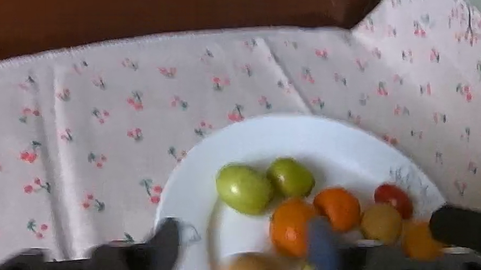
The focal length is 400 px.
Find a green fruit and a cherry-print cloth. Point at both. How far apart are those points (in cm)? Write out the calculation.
Green fruit: pixel (247, 190), depth ≈ 22.8 cm
Cherry-print cloth: pixel (56, 152), depth ≈ 24.5 cm
Gap across the image ≈ 12.8 cm
Depth gap = 24.5 - 22.8 = 1.7 cm
Distance = √(gap across the image² + depth gap²) = √(12.8² + 1.7²) = 12.9 cm
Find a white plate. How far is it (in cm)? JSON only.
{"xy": [343, 154], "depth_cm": 28.4}
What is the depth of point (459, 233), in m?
0.159
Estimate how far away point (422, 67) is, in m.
0.368
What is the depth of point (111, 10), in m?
0.307
